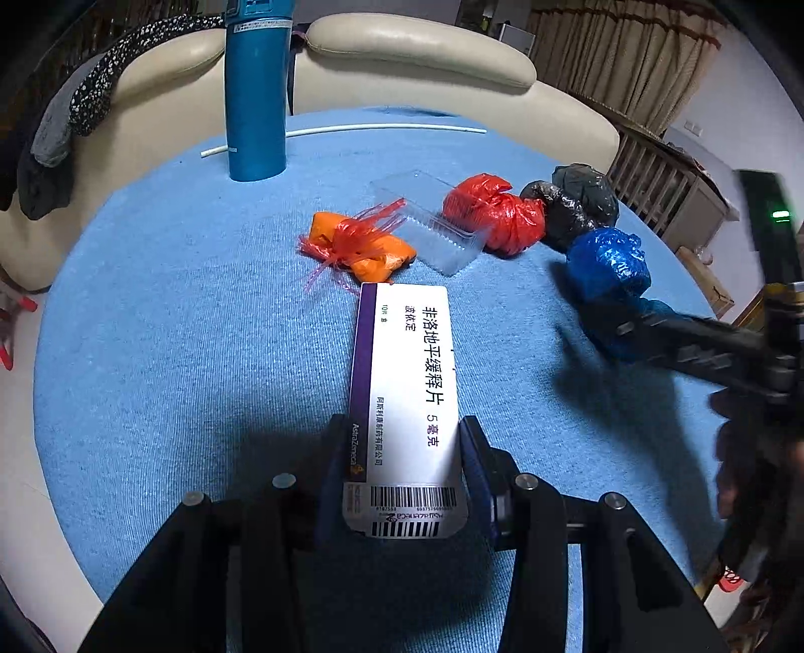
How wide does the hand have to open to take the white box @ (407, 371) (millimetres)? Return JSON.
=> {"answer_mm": 42}
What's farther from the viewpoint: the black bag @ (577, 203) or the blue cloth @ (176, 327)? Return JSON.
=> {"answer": "black bag"}
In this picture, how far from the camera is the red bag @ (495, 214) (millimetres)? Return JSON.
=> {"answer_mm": 202}
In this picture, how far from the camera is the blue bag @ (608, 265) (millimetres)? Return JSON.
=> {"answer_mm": 173}
